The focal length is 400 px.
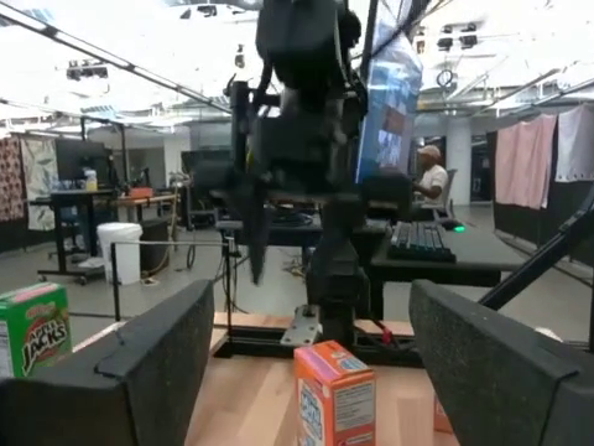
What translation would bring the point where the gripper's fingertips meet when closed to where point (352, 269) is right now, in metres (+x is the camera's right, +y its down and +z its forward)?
(0.073, 0.046, 0.469)

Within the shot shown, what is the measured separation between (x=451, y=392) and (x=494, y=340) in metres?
0.02

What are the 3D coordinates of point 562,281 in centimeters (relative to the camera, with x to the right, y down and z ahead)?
(261.8, 58.2, 406.2)

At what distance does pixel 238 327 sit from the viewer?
68.7 centimetres

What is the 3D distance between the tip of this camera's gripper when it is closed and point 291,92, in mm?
269

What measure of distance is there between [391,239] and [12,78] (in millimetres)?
5721

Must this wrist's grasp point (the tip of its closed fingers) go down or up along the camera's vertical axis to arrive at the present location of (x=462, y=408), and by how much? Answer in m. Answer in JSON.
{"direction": "down", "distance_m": 0.018}

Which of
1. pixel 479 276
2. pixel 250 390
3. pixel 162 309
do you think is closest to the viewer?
pixel 162 309

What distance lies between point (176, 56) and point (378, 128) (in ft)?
15.20

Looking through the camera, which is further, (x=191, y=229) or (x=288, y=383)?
(x=191, y=229)

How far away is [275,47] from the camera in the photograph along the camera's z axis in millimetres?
294

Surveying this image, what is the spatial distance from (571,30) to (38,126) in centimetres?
631.8

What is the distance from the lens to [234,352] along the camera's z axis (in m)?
0.62

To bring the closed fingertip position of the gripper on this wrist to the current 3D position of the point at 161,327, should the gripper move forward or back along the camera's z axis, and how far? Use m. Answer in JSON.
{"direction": "back", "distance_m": 0.035}

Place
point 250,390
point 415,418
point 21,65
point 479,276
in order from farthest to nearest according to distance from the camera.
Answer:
point 21,65
point 479,276
point 250,390
point 415,418

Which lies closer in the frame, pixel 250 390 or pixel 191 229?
pixel 250 390

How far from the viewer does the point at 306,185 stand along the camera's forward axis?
0.34 meters

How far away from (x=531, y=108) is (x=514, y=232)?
141.4 cm

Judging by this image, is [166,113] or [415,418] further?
[166,113]

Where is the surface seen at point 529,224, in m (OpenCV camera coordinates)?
(2.546, 0.021, 4.517)

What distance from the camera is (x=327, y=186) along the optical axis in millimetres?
341

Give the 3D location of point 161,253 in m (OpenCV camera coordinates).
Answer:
(-1.486, 0.331, 4.314)

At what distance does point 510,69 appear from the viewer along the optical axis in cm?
449.7

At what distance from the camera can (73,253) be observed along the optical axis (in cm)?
438.3

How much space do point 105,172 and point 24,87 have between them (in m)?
1.95

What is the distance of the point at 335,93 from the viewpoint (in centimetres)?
34.8

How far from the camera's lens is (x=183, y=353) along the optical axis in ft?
0.27
